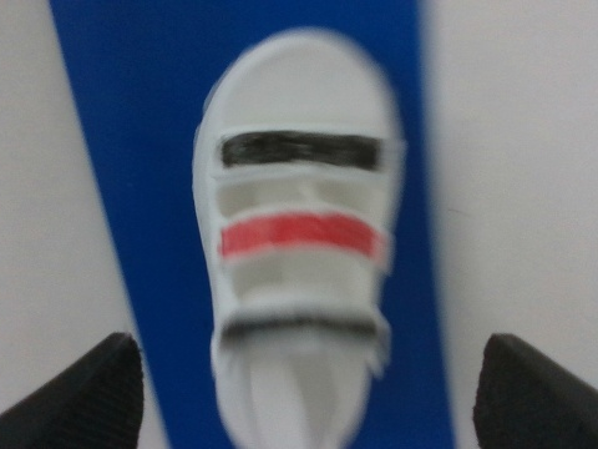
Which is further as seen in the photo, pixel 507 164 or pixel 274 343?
pixel 507 164

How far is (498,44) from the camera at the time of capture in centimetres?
17.7

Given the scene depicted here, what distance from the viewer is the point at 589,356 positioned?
0.20 m

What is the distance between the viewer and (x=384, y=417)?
19.8cm

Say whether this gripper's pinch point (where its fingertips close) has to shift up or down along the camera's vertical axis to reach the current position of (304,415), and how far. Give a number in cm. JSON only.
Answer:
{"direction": "down", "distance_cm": 2.3}

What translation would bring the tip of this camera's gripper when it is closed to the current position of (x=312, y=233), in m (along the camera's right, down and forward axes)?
(0.001, -0.029, 0.033)

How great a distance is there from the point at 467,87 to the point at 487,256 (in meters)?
0.06

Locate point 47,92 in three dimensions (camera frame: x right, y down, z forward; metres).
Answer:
(-0.076, -0.040, 0.169)

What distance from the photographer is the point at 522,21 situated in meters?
0.18

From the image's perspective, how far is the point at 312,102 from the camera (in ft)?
0.55

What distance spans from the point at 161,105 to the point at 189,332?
0.244ft

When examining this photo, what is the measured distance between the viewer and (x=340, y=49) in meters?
0.17

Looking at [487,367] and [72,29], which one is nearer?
[487,367]

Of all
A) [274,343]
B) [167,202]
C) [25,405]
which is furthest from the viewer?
[167,202]

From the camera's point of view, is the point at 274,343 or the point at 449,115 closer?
the point at 274,343

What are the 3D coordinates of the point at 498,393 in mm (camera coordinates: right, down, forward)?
(38, 32, 109)

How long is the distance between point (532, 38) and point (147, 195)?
130 millimetres

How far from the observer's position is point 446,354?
196 mm

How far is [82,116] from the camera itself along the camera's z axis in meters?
0.17

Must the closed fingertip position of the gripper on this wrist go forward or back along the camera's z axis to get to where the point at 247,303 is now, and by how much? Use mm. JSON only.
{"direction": "forward", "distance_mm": 32}

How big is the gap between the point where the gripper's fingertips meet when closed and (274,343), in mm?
35

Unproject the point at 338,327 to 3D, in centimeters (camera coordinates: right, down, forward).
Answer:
(1.1, 2.8, 15.4)

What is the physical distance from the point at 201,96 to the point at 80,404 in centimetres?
11.1

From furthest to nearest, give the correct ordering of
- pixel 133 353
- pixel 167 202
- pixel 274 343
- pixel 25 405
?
pixel 167 202
pixel 274 343
pixel 133 353
pixel 25 405

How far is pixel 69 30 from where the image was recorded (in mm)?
167

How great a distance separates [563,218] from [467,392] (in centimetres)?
6.7

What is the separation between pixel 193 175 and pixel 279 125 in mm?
33
